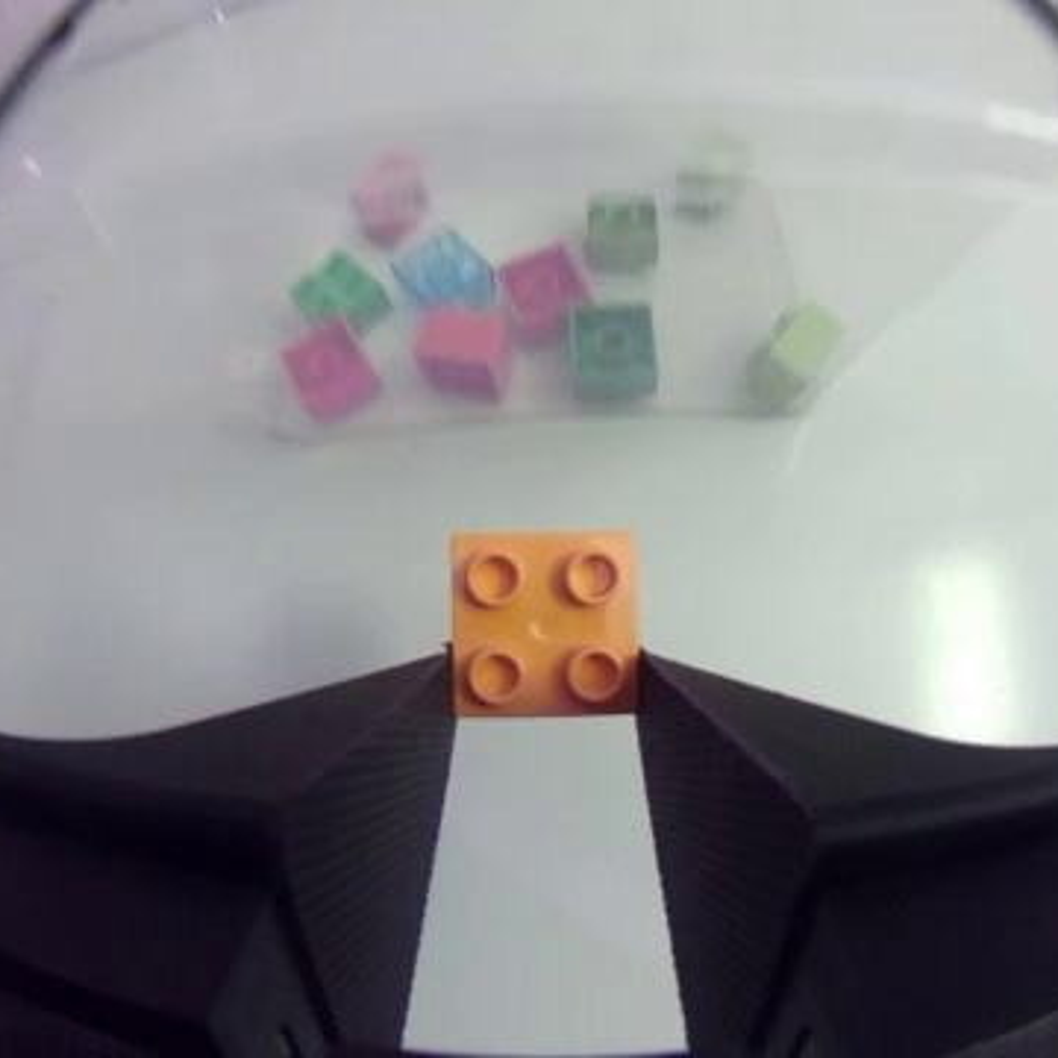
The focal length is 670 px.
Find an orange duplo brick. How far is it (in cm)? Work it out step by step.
Location: (542, 624)
Edges: (451, 623), (636, 623)
Apparent size = 636 − 451 = 185 px
Physical size ≈ 2.9 cm
Depth = focal length × physical size ÷ apparent size = 670 × 2.9 ÷ 185 = 10.5 cm
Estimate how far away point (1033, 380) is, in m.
0.252
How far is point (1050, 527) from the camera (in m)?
0.230
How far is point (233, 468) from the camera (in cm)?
26.6
